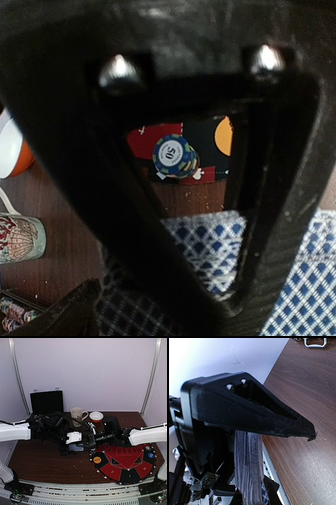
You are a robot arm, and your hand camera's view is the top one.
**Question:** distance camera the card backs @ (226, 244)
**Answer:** The distance between the camera and the card backs @ (226, 244) comes out to 2.0 in.

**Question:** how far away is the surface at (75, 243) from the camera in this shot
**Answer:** Relative to the camera, the surface at (75, 243) sits at a depth of 12.9 in.

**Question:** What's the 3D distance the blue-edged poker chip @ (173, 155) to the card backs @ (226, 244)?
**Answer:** The distance of the blue-edged poker chip @ (173, 155) from the card backs @ (226, 244) is about 7.1 in.

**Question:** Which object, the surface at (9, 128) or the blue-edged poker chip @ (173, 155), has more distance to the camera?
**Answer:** Between the blue-edged poker chip @ (173, 155) and the surface at (9, 128), the one that lies farther from the camera is the surface at (9, 128).

